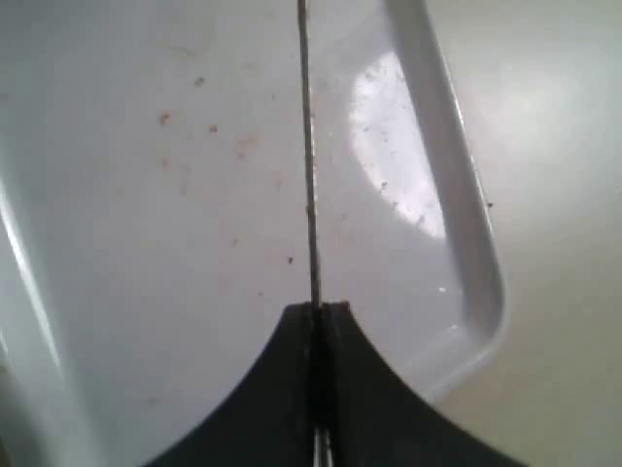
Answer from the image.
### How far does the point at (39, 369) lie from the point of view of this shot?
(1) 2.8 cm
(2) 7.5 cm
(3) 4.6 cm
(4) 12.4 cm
4

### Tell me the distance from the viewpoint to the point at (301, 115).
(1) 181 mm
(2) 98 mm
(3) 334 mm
1

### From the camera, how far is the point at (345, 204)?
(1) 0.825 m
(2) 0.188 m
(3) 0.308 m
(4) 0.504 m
2

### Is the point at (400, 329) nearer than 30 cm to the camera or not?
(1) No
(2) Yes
2

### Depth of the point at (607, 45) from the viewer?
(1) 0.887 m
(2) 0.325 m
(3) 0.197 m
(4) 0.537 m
2

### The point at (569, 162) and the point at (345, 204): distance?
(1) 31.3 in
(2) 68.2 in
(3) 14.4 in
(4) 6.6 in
4

